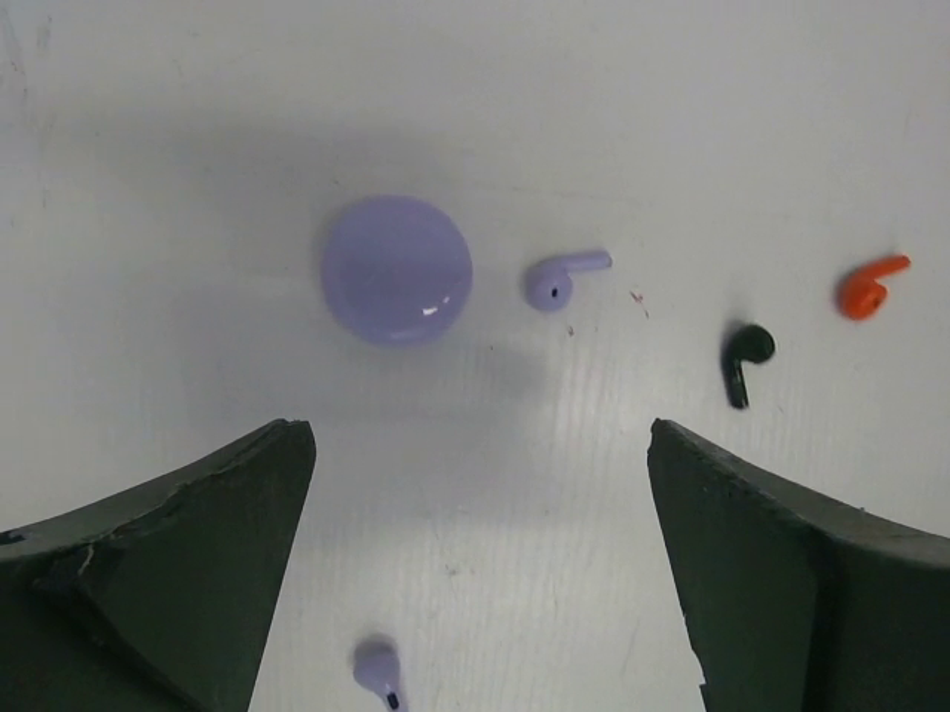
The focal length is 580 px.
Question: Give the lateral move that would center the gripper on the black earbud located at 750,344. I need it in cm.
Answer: right: 9.9 centimetres

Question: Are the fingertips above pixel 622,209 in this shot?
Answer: no

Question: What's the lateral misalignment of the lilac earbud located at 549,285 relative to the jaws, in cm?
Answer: right: 2.4 centimetres

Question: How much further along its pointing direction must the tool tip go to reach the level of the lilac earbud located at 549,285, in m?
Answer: about 0.064 metres

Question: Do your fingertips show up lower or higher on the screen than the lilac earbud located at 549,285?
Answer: lower

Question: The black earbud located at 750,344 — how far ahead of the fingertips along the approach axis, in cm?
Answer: about 6.0 centimetres

